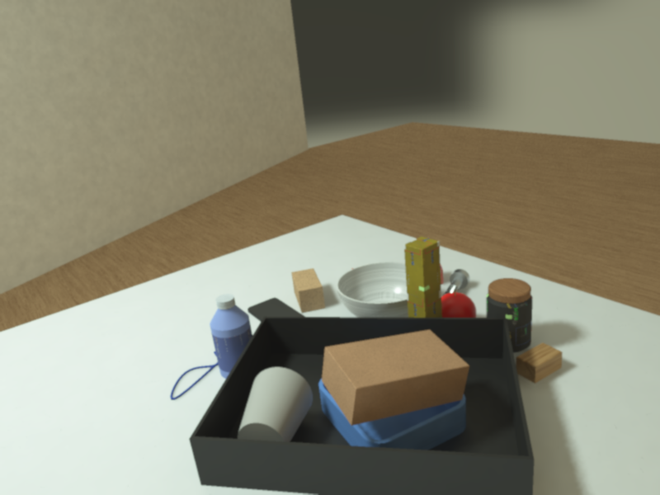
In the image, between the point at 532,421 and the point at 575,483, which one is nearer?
the point at 575,483

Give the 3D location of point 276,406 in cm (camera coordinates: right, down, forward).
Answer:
(-6.9, 20.5, 69.6)

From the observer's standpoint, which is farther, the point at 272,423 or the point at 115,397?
the point at 115,397

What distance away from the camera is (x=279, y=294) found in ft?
3.852

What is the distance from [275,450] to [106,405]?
0.374m

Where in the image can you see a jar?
[512, 308]

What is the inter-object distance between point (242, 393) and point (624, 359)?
592 mm

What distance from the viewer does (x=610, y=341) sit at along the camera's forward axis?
0.885 metres

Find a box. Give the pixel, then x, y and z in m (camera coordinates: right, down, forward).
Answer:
[393,375], at (0.077, 0.158, 0.662)

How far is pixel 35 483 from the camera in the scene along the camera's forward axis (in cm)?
72.5

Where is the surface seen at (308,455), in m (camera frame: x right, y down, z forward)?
(-0.025, 0.245, 0.634)

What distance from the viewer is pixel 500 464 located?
1.915 feet

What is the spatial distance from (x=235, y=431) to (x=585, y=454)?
0.464m

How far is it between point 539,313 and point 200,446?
2.113ft

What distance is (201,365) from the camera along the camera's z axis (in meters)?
0.947

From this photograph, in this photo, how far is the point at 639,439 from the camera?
0.682 m

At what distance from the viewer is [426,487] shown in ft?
2.026

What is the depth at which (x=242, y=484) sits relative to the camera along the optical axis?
2.211 feet

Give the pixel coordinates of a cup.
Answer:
[275, 406]

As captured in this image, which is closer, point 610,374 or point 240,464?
point 240,464
